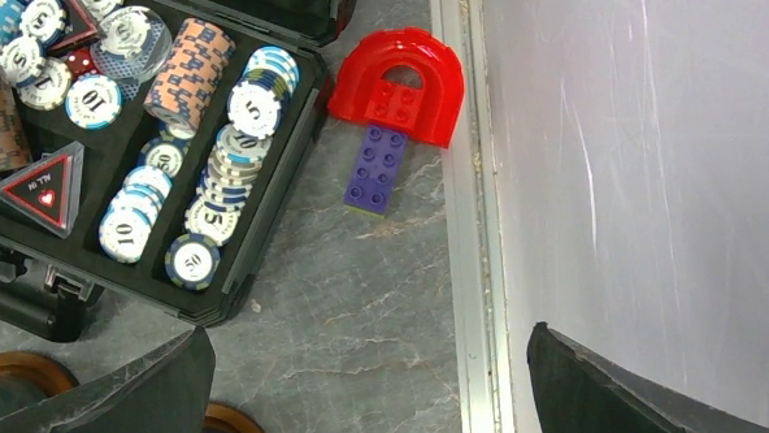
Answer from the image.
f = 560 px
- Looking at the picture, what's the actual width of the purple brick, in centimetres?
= 3.3
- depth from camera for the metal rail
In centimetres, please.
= 42.7
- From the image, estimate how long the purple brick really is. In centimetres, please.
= 6.3
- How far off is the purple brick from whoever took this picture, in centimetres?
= 42.0
